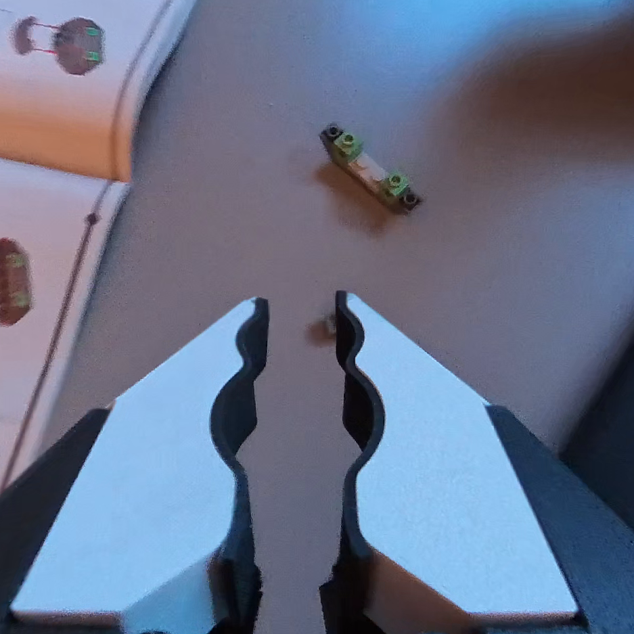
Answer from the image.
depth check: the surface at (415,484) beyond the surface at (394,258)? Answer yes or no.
no
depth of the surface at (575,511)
2.9 in
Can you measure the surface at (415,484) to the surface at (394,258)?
5.4 in
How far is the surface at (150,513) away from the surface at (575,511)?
2.3 in
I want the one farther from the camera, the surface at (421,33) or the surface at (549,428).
the surface at (421,33)
